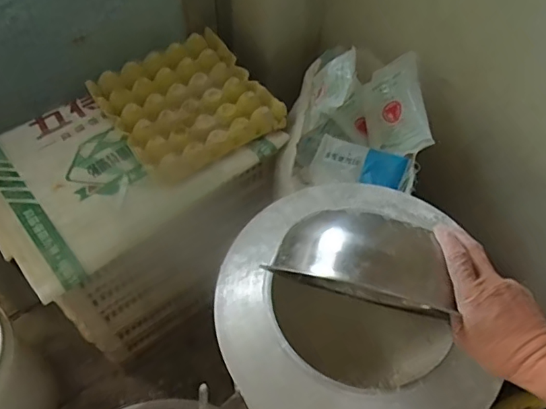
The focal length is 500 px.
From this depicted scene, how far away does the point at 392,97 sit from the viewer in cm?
92.1

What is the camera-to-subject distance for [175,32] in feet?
3.469

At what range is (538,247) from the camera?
3.175 ft

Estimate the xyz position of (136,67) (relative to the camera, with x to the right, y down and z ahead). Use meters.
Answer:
(-0.275, -0.276, 1.010)

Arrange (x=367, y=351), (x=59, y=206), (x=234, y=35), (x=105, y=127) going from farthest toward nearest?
(x=234, y=35) > (x=105, y=127) > (x=59, y=206) > (x=367, y=351)

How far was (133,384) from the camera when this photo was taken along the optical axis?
1280 mm

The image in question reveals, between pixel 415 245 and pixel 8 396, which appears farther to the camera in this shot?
pixel 8 396

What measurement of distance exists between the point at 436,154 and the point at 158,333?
0.740 m

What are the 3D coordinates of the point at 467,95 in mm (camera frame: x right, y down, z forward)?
(355, -198, 917)

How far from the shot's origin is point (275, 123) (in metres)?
0.972

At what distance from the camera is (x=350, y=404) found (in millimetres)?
534

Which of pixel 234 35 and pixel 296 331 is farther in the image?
pixel 234 35

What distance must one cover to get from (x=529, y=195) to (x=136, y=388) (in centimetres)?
101.5

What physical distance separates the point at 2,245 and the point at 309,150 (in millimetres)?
563

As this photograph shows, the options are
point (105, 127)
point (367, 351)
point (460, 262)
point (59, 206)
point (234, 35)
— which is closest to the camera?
point (460, 262)

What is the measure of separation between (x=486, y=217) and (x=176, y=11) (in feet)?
2.511

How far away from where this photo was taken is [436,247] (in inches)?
18.40

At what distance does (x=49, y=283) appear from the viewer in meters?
0.806

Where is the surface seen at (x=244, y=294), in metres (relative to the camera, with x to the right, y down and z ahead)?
(-0.035, 0.111, 0.620)

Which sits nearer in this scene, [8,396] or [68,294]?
[68,294]

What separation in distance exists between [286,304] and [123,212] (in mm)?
323

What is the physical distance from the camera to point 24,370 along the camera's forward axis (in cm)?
125.6

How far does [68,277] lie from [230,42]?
0.643 metres
